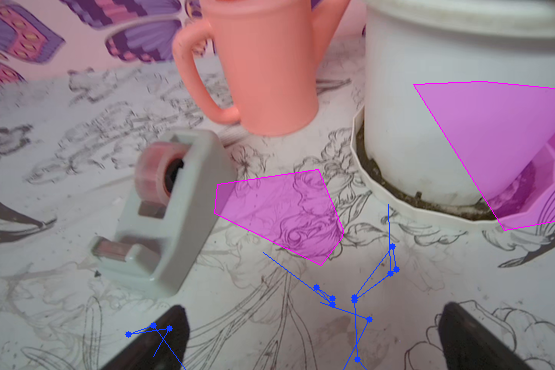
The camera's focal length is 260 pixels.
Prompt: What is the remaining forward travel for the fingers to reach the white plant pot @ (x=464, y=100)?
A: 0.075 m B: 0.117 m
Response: A

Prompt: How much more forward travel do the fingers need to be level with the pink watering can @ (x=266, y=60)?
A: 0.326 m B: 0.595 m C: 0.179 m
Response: C

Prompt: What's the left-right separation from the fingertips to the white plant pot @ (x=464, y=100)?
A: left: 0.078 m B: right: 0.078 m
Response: B

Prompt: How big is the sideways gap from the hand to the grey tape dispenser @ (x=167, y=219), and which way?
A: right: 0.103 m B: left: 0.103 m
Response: B

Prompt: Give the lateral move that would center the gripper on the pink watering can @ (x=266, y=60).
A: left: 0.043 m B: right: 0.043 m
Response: A

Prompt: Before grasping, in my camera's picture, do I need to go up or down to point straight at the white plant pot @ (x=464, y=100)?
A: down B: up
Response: B

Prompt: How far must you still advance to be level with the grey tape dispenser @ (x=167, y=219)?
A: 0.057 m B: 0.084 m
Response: B

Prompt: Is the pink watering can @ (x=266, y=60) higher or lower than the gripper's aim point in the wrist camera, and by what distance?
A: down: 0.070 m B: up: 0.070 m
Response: B

